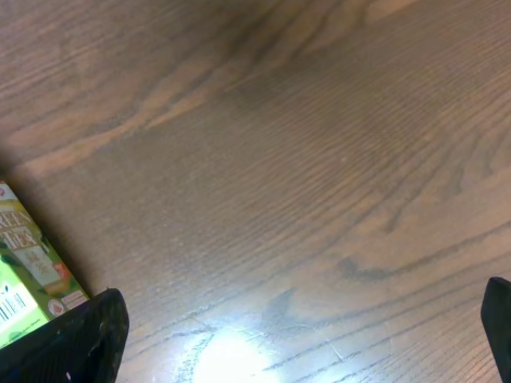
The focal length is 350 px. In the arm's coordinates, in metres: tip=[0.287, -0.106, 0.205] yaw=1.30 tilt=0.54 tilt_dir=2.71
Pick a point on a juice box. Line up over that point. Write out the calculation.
Juice box: at (15, 286)
Going straight down, the gripper lands at: (273, 250)
Gap right in the picture ≈ -0.175 m
Gap up in the picture ≈ -0.021 m
Picture right, in the arm's axes = (cos(yaw), sin(yaw)) = (cos(1.30), sin(1.30)) = (0.267, 0.964)
Picture up, in the arm's axes = (-sin(yaw), cos(yaw)) = (-0.964, 0.267)
Move = gap right · picture right + gap up · picture up = -0.175 · (0.267, 0.964) + (-0.021) · (-0.964, 0.267) = (-0.026, -0.174) m
Goal = tip + move = (0.287, -0.106) + (-0.026, -0.174) = (0.261, -0.280) m
Distance to move = √((-0.026)² + (-0.174)²) = 0.176 m
Lined up to begin with (within 0.02 m)? 0.176 ≥ 0.02, so no
